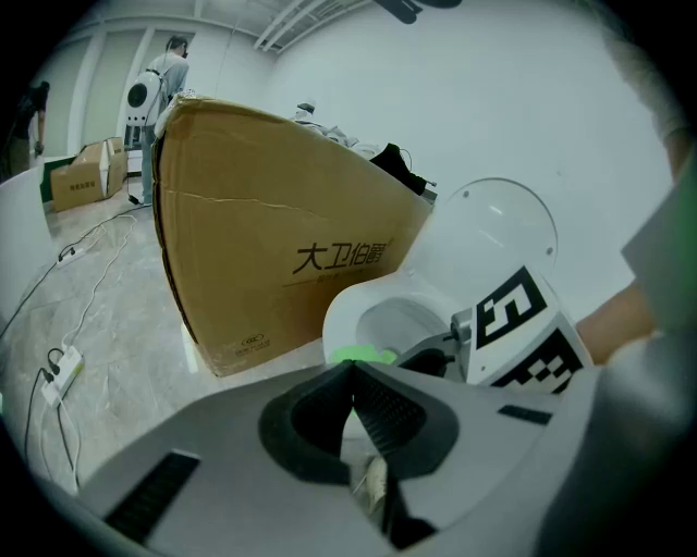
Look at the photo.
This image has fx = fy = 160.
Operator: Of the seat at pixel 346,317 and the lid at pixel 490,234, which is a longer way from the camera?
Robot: the lid
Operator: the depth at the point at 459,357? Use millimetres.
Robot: 127 millimetres
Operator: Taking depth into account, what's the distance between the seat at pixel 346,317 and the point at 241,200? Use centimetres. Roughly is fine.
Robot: 24 centimetres
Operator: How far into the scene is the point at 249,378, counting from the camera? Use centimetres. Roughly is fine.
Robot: 45 centimetres
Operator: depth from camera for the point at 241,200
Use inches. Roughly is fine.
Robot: 8 inches
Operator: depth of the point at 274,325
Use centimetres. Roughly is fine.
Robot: 42 centimetres
